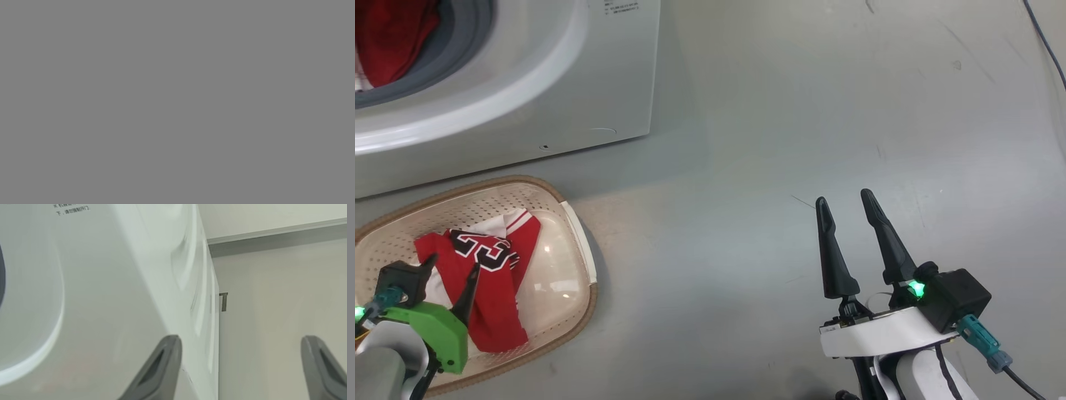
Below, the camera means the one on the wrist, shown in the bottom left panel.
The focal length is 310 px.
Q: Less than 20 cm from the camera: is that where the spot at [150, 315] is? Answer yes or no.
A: no
